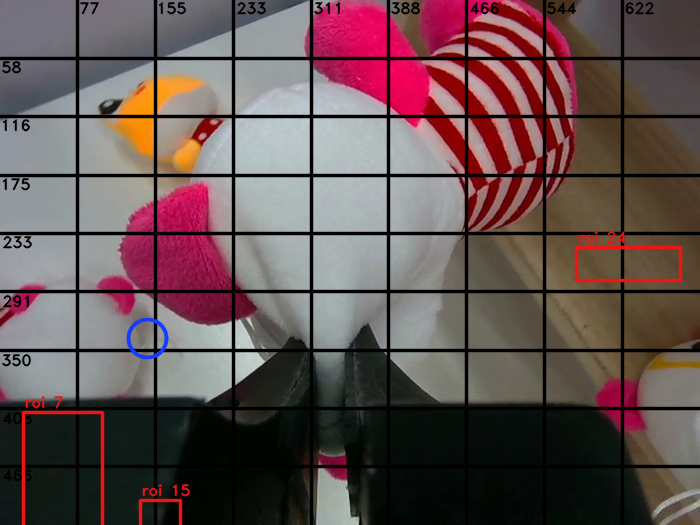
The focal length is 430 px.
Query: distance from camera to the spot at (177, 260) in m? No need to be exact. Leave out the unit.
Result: 0.11
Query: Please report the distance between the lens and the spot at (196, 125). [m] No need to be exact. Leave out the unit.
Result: 0.46
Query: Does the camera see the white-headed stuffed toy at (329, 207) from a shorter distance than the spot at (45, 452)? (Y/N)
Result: N
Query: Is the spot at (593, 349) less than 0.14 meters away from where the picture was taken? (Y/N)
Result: N
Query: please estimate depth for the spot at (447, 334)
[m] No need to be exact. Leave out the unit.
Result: 0.49
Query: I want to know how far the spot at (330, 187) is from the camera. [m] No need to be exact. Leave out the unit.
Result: 0.11
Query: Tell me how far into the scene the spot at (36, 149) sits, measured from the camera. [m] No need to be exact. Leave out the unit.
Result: 0.49
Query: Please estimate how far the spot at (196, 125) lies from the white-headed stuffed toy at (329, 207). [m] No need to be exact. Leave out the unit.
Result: 0.41
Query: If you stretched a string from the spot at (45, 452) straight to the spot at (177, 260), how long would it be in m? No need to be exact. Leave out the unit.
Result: 0.08
